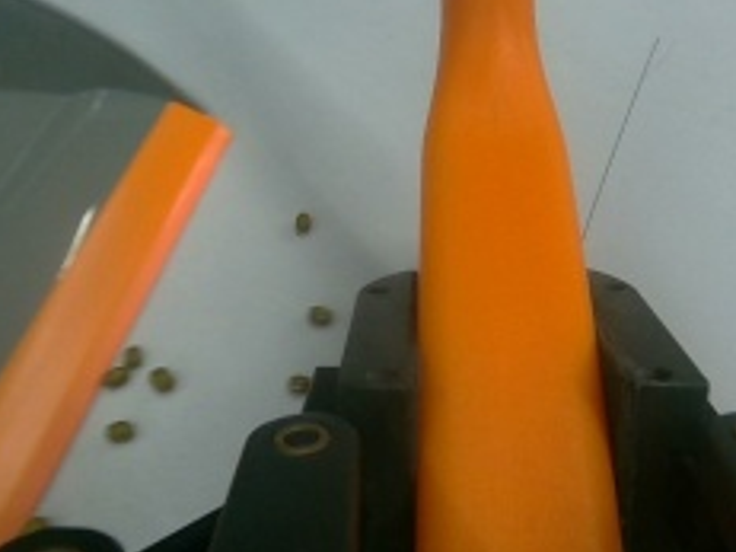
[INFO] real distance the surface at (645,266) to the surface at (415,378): 4.4 inches.
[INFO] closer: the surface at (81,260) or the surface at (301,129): The surface at (81,260).
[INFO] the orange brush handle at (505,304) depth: 3.5 inches.
